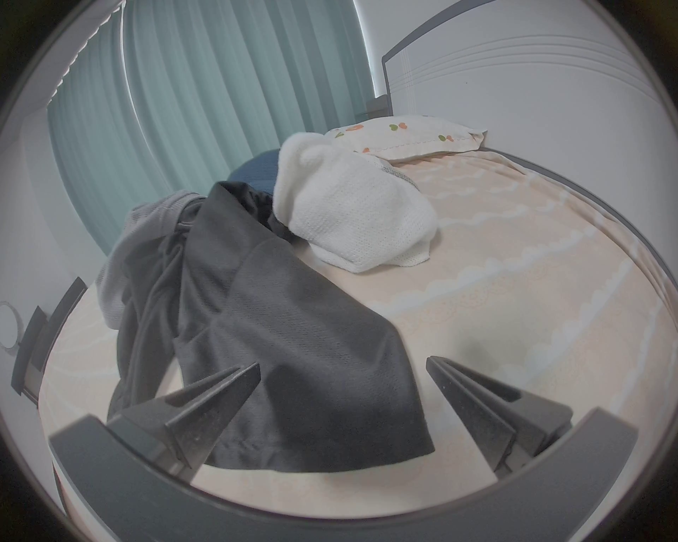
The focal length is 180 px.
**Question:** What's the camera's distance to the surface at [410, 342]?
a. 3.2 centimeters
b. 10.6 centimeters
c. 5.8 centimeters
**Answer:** b

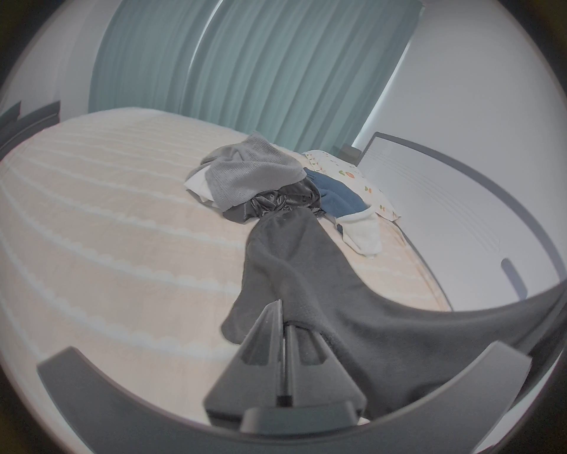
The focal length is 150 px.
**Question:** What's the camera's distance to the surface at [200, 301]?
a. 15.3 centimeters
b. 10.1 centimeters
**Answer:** a

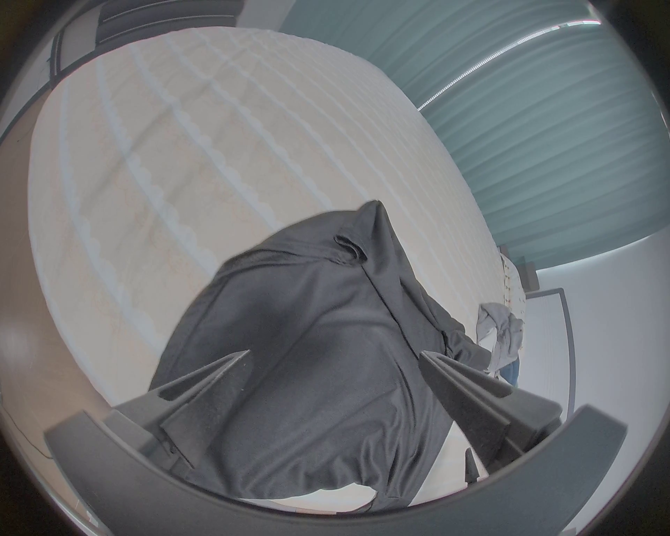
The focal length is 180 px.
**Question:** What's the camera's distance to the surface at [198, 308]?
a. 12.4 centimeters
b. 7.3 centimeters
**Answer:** a

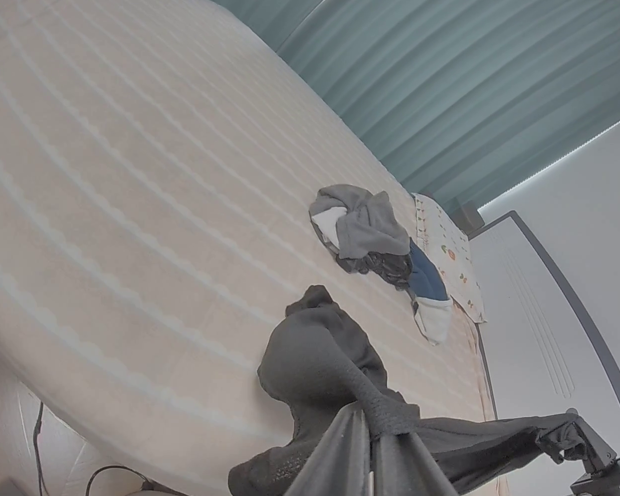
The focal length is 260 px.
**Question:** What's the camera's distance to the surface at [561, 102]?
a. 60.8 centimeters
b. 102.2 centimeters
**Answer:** b

